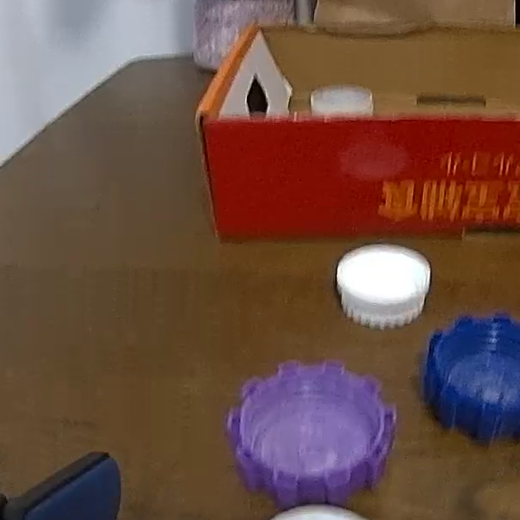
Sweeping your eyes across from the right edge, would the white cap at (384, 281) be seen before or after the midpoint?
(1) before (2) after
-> 1
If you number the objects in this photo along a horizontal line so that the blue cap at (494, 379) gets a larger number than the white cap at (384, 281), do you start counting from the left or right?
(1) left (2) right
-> 1
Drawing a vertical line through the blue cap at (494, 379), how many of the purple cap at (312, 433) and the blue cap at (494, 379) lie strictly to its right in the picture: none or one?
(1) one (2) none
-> 2
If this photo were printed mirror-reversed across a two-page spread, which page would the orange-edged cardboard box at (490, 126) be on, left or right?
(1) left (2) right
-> 1
